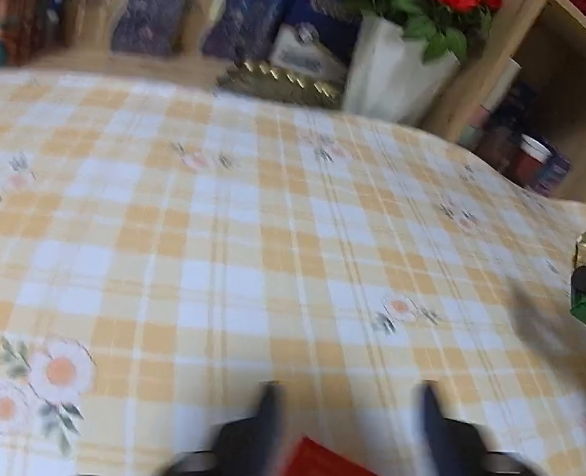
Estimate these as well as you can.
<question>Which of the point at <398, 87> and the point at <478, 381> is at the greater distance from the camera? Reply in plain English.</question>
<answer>The point at <398, 87> is the farther one.</answer>
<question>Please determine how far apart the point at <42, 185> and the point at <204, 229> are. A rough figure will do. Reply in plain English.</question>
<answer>14 cm or so.</answer>
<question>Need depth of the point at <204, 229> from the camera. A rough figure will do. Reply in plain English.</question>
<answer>I'd estimate 28 cm.</answer>
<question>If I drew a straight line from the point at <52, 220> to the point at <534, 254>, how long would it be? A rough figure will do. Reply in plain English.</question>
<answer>That's roughly 55 cm.</answer>
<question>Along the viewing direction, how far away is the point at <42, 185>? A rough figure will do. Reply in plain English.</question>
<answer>Approximately 26 cm.</answer>
